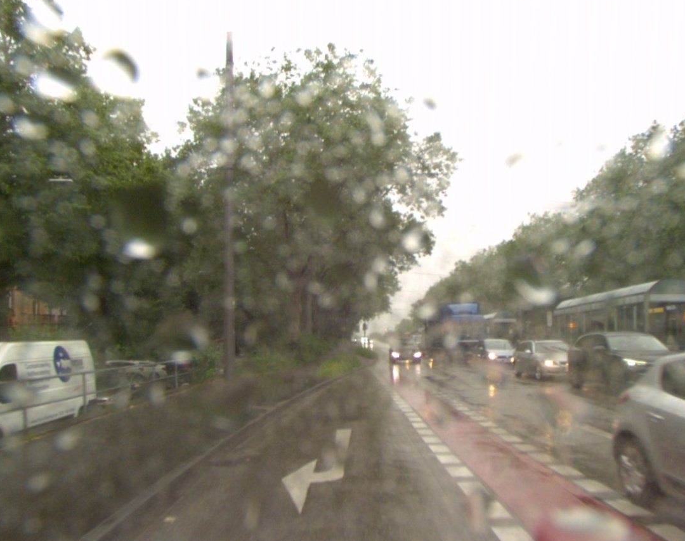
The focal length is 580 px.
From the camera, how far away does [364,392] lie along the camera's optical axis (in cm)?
1825

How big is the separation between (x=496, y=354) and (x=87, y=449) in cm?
2230

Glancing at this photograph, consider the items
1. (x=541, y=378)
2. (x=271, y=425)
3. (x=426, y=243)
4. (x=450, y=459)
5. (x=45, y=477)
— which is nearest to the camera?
(x=45, y=477)

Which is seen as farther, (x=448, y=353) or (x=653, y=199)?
(x=653, y=199)

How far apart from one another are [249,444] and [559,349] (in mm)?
15681

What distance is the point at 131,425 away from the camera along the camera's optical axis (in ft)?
33.4

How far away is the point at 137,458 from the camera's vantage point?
7.60 meters

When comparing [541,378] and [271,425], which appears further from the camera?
[541,378]

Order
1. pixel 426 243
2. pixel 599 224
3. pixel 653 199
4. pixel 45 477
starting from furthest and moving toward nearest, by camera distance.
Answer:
pixel 599 224
pixel 653 199
pixel 426 243
pixel 45 477

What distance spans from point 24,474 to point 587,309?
21.1 meters

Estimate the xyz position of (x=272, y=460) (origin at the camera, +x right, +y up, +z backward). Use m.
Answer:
(-0.98, -2.69, -7.87)

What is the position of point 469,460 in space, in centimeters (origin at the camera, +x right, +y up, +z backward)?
(181, -270, -793)

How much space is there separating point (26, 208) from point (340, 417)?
15.4 metres

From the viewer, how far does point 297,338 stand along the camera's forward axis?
3482 centimetres

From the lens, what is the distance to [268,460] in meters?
7.89

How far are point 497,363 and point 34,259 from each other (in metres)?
20.0

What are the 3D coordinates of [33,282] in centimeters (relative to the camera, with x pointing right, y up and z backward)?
(-1145, -53, -2156)

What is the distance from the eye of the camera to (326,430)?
400 inches

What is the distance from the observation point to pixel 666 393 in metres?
5.00

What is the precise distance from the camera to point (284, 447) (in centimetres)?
884

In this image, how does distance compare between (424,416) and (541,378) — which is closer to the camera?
(424,416)

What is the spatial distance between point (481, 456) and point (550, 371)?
1206cm

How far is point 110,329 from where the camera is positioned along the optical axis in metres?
32.3
